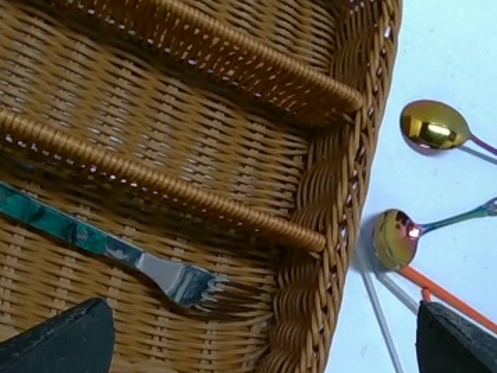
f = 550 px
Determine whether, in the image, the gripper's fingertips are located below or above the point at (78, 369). Above.
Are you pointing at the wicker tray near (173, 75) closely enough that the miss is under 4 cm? No.
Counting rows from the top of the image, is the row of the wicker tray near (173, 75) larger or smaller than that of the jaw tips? Smaller.
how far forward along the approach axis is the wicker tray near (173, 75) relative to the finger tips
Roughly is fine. 20 cm.
